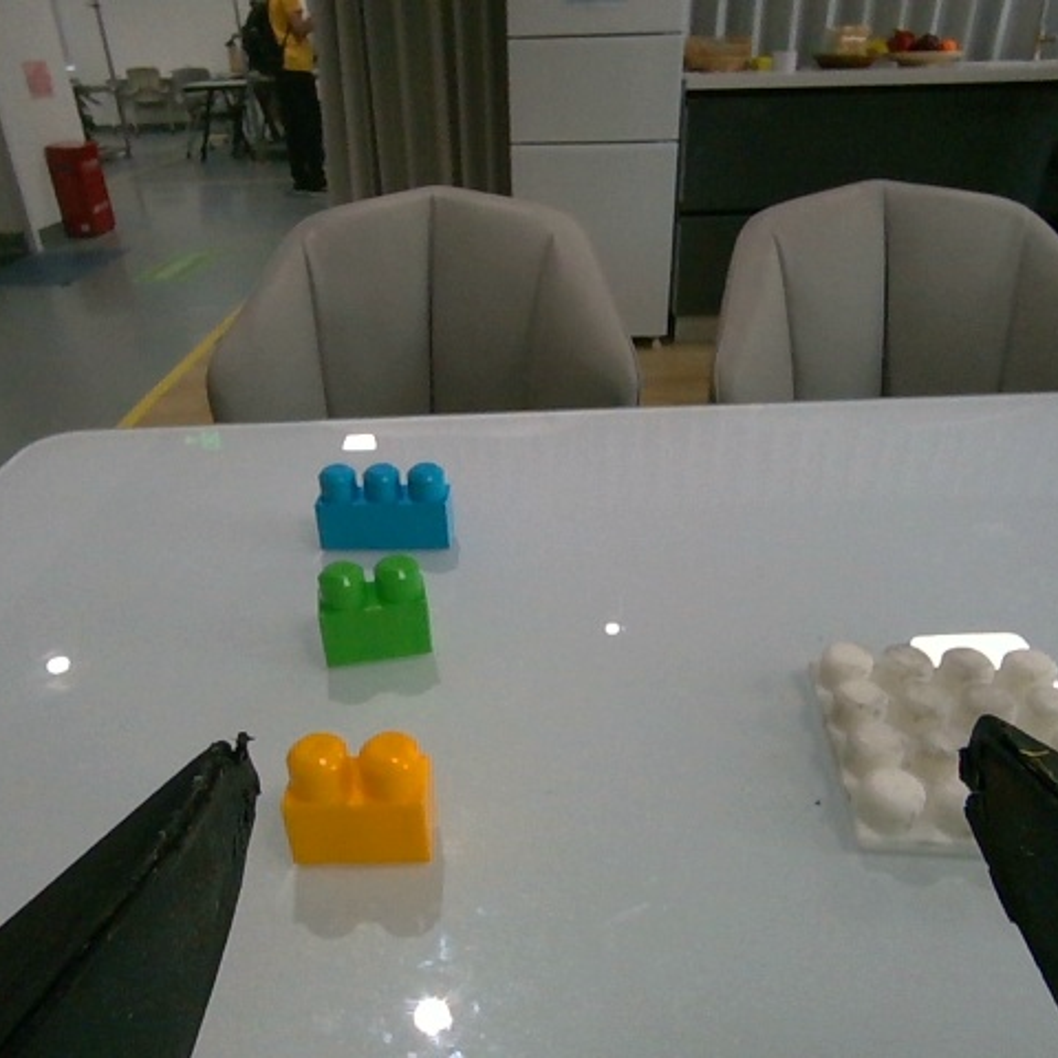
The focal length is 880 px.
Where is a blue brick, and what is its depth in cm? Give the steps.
Position in the image: (386, 505)
Edge pixels: (316, 508), (450, 508)
Size in the image = 450 - 316 = 134 px
Physical size: about 9.6 cm
Depth = focal length * physical size / size in the image = 880 * 9.6 / 134 = 63.0 cm
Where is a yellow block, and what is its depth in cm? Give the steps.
Position in the image: (360, 801)
Edge pixels: (282, 800), (432, 797)
Size in the image = sqrt((432 - 282)^2 + (800 - 797)^2) = 150 px
Physical size: about 6.5 cm
Depth = focal length * physical size / size in the image = 880 * 6.5 / 150 = 38.1 cm
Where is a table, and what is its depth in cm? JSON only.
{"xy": [682, 552], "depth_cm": 63.3}
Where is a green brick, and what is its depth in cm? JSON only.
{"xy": [378, 613], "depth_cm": 51.1}
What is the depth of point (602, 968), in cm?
35.4
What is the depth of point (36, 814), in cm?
43.9
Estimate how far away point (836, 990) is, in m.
0.341
